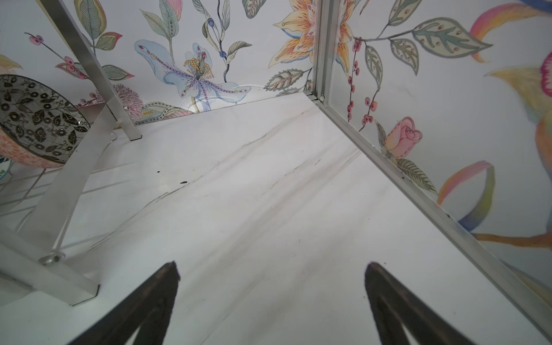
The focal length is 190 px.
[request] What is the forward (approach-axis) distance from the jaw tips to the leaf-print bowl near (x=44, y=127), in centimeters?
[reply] approximately 21.5 centimeters
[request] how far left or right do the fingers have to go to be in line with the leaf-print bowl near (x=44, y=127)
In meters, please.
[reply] left: 0.324 meters
